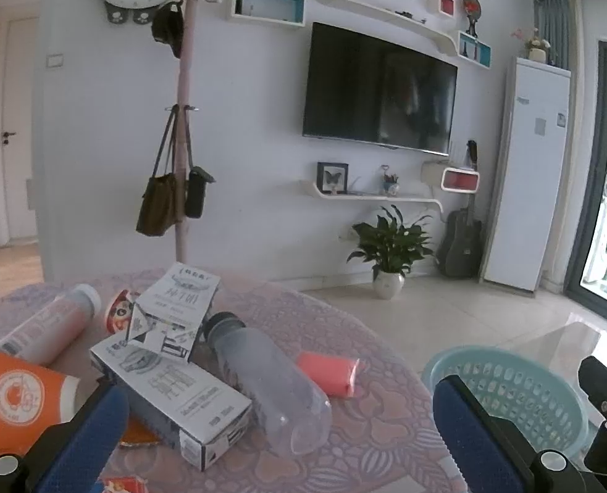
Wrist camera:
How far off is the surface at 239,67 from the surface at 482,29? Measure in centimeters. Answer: 187.0 centimeters.
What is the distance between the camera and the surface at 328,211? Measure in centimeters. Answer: 216.8 centimeters.
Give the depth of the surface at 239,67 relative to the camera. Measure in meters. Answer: 1.697 meters.
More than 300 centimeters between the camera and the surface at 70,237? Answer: Nope.
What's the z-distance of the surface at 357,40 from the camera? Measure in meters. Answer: 1.853 meters.
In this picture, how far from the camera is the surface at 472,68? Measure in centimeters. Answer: 231.6 centimeters.
